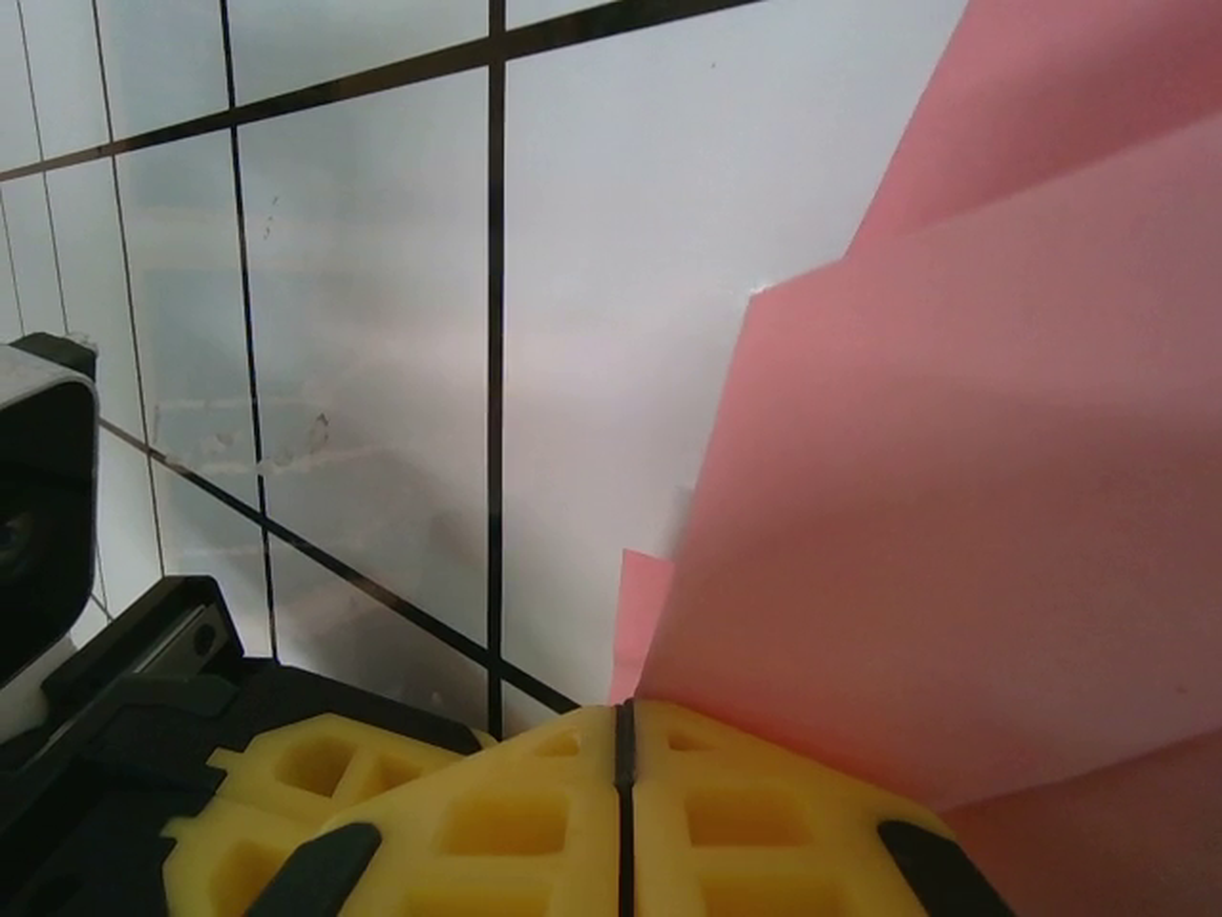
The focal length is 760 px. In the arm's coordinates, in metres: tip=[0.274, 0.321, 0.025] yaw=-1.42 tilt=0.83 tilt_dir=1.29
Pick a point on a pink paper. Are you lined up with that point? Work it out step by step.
Pink paper: at (948, 587)
Where the gripper would land, going straight down: (698, 706)
Error right in the image ≈ 0.035 m
Error up in the image ≈ 0.026 m
Image right, in the arm's axes = (cos(yaw), sin(yaw)) = (cos(-1.42), sin(-1.42)) = (0.150, -0.989)
Image up, in the arm's axes = (-sin(yaw), cos(yaw)) = (0.989, 0.150)
Move = error right * image right + error up * image up = 0.035 * (0.150, -0.989) + 0.026 * (0.989, 0.150) = (0.031, -0.031) m
New position = tip + move = (0.274, 0.321) + (0.031, -0.031) = (0.305, 0.290) m
Distance to move = sqrt(0.031^2 + (-0.031)^2) = 0.044 m
Lined up (within 0.02 m)? 0.044 >= 0.02, so no
